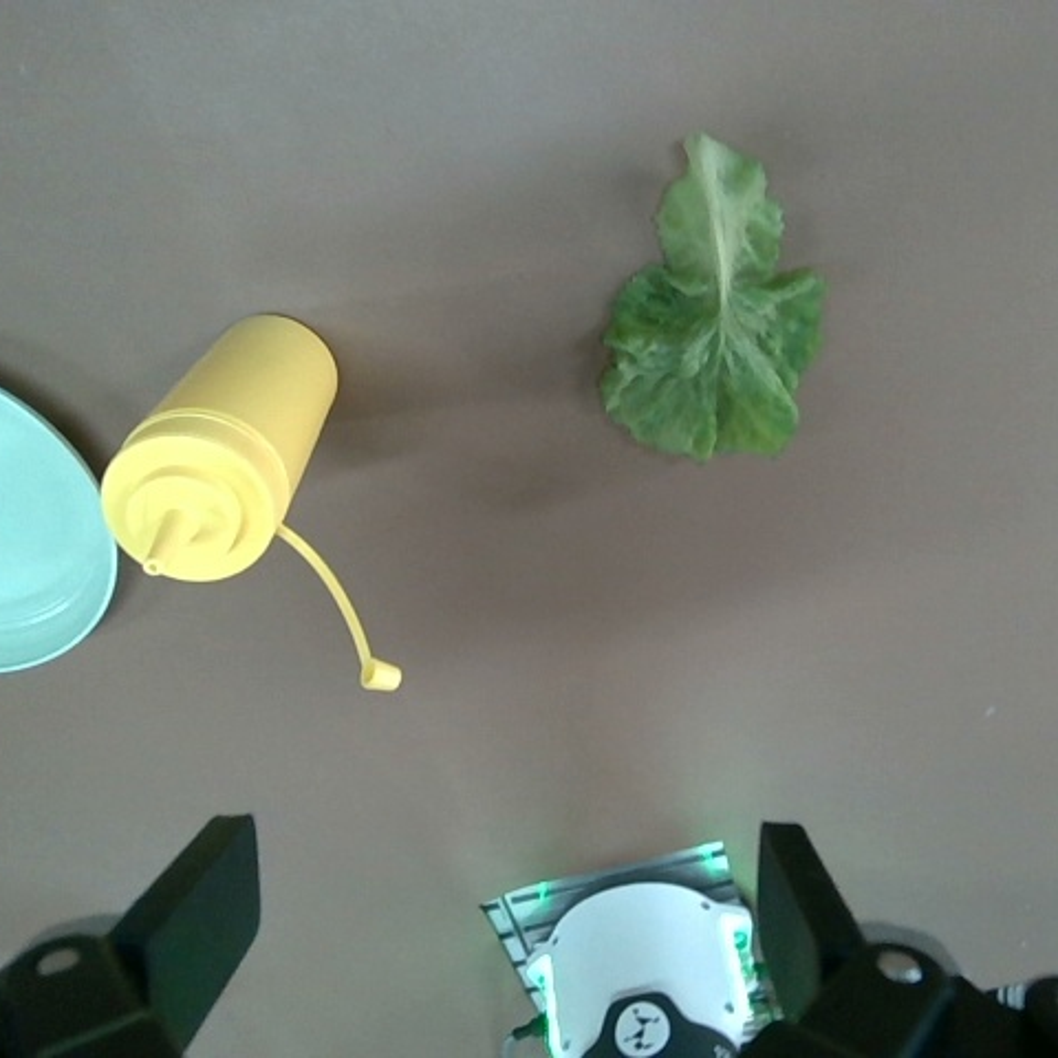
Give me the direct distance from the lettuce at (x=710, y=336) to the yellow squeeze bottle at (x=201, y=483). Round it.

About 26 cm

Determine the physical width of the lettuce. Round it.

About 11 cm

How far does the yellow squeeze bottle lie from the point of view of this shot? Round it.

About 30 cm

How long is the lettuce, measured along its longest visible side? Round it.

About 15 cm

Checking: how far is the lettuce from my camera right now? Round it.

About 45 cm

